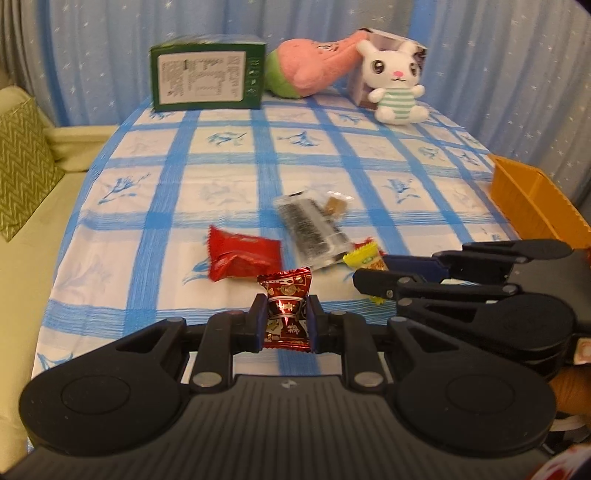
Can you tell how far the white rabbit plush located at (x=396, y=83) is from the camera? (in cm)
45.3

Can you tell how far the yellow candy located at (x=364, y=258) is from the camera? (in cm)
20.6

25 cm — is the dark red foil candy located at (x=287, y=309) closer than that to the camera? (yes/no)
yes

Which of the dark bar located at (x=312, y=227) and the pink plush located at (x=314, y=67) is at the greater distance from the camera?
pink plush

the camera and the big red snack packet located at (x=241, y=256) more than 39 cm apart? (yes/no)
no

